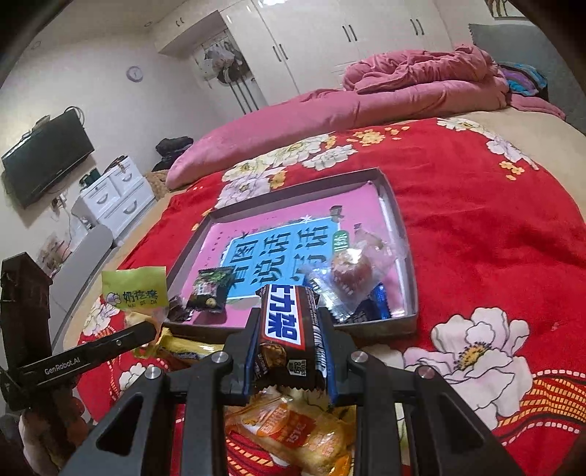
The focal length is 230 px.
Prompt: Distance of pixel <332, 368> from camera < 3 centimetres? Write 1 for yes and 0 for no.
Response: 0

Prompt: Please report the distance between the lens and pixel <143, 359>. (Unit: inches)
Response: about 8.9 inches

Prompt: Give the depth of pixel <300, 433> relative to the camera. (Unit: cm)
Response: about 10.8 centimetres

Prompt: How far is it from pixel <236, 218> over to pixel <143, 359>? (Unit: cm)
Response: about 27.0 centimetres

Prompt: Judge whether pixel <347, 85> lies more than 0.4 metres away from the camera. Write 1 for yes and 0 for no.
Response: 1

